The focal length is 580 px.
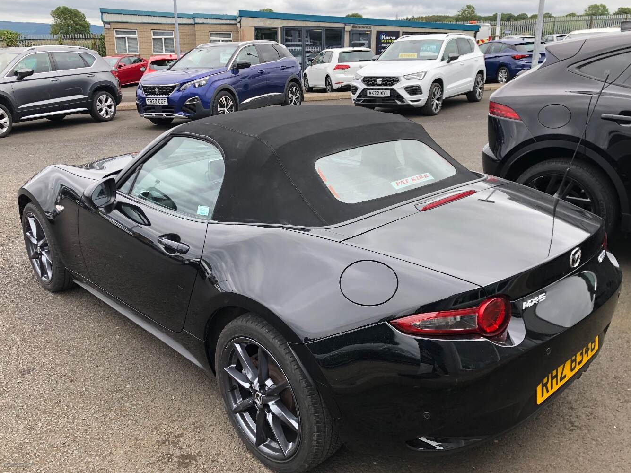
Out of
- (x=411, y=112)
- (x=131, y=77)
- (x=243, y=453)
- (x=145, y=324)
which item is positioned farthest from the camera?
(x=131, y=77)

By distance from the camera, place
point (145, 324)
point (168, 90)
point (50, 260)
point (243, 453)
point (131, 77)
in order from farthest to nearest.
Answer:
point (131, 77), point (168, 90), point (50, 260), point (145, 324), point (243, 453)

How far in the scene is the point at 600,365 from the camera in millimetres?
3151

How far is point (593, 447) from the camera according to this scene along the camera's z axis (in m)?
2.53

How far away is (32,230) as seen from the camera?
14.2ft

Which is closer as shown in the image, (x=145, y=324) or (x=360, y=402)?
(x=360, y=402)

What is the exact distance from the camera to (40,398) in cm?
304

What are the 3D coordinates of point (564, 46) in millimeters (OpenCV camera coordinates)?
(2020, -1545, 4701)

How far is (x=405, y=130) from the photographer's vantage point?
10.6ft

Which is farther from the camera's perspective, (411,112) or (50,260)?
(411,112)

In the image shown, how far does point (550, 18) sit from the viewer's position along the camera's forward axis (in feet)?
147

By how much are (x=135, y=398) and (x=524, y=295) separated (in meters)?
2.03

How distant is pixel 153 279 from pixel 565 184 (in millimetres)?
3206

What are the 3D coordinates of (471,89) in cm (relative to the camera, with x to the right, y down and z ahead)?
(392, -369, 1457)

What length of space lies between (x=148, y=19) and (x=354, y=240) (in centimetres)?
3843

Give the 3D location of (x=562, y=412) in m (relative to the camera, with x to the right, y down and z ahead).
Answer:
(1.18, 0.84, 2.77)

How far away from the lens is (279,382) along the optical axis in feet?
7.73

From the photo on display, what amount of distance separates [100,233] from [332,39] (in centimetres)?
3288

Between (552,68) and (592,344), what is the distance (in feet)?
9.51

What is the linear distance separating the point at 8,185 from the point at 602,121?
22.8 feet

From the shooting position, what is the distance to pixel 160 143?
3.25 meters

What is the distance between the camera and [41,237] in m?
4.26
